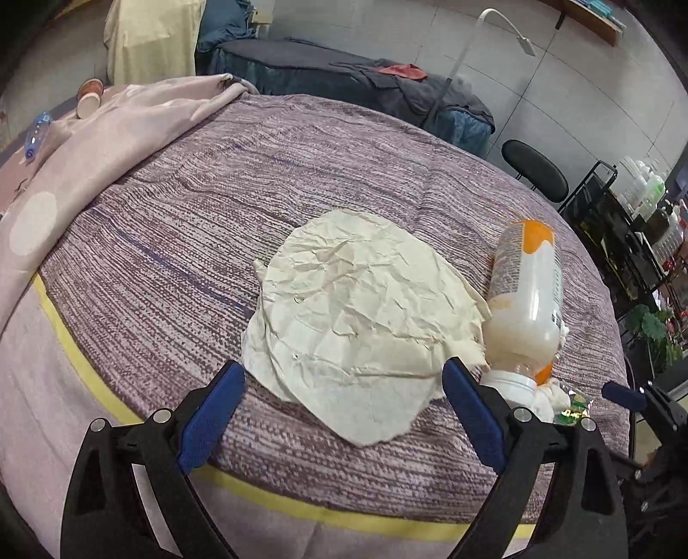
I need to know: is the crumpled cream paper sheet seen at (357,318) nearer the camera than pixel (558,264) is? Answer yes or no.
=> Yes.
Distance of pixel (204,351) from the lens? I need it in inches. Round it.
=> That's 5 inches.
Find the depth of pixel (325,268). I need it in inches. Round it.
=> Maybe 5 inches.
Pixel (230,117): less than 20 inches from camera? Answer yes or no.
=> Yes.
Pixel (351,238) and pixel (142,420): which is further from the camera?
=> pixel (351,238)
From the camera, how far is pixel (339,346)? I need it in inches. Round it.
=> Maybe 5 inches.
